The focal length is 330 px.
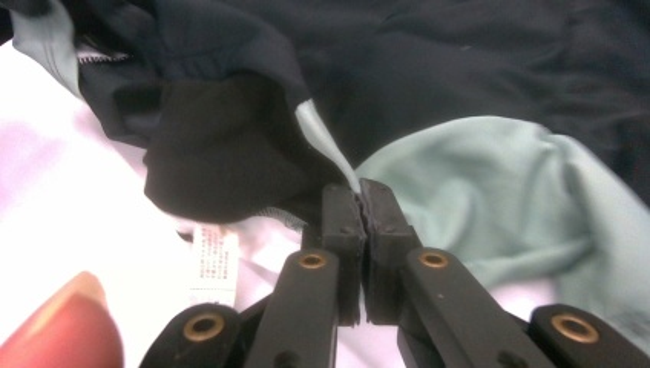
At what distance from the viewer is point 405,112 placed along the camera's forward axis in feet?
0.608

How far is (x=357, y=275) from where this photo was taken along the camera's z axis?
0.260 feet

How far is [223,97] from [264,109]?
0.062 ft

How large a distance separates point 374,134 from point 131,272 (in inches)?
6.31

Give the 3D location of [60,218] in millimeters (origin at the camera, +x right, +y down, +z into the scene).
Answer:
(-181, 24, 227)

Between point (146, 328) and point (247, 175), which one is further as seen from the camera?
point (146, 328)

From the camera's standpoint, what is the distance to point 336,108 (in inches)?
7.53

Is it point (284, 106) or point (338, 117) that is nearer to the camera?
point (284, 106)

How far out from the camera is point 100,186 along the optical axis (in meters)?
0.231

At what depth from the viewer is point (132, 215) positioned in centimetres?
21.2

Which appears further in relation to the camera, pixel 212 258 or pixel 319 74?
pixel 319 74

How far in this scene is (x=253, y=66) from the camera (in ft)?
0.458

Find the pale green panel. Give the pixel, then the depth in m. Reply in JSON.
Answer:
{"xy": [497, 180], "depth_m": 0.163}

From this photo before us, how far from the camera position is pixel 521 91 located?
0.613ft

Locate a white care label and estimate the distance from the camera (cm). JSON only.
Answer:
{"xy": [209, 261], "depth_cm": 15.9}

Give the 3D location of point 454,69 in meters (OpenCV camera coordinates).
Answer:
(0.075, -0.066, 0.193)

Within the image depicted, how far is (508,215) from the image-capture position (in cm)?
15.6

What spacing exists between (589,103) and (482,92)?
56mm
